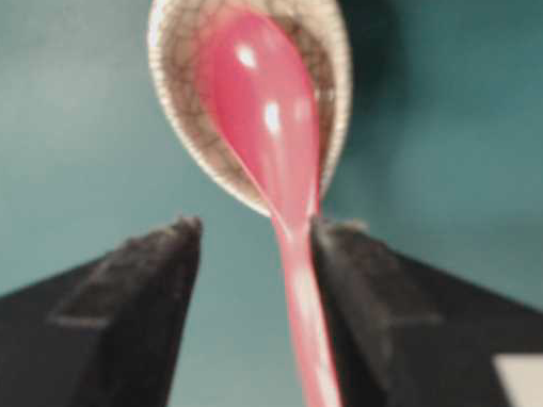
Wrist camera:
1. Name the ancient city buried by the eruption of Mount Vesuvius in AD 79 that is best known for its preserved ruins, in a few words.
Pompeii, in Italy
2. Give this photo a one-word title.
Tableware
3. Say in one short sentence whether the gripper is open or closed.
The gripper is open.
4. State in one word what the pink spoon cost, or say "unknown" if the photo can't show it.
Unknown
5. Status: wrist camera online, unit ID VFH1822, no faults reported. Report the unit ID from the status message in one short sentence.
The unit ID is VFH1822.
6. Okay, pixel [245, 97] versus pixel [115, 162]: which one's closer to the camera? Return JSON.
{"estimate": "pixel [245, 97]"}
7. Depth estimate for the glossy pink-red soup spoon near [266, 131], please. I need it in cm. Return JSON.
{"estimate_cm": 21.4}
